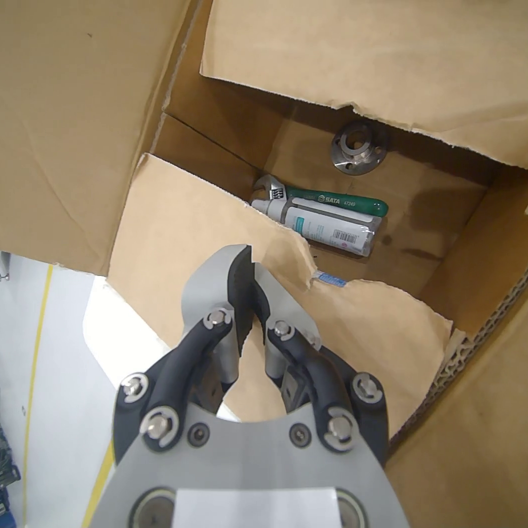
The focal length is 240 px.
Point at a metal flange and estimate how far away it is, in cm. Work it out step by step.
Location: (359, 148)
Opposite edges: (332, 139), (384, 158)
Size in the image = sqrt((384 - 332)**2 + (158 - 139)**2) = 55 px
Real size ~ 5.7 cm
Depth = focal length * real size / size in the image = 240 * 5.7 / 55 = 24.9 cm
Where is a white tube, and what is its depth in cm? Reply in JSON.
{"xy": [332, 231], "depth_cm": 22.9}
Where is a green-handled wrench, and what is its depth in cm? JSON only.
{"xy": [341, 201], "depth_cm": 24.9}
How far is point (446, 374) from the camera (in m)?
0.095
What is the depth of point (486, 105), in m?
0.094
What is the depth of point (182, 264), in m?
0.163
